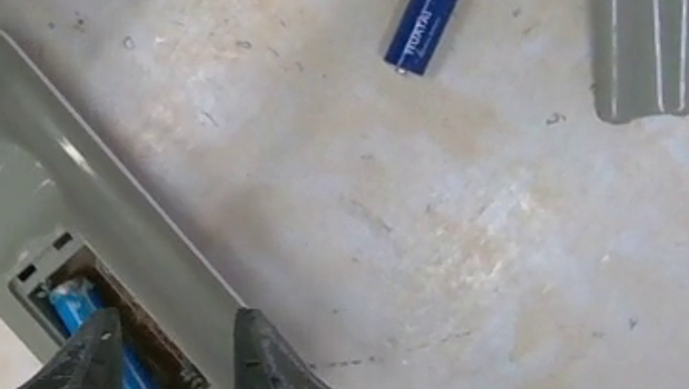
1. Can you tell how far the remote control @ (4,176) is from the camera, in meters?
Around 0.184 m.
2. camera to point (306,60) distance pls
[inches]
Estimated at 8.0 in.
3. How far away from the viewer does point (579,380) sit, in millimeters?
220 mm.
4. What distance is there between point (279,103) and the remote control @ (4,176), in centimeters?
approx 6.9 cm
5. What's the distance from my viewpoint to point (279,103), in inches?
The camera is 8.1 in from point (279,103).
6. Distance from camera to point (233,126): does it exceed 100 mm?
yes
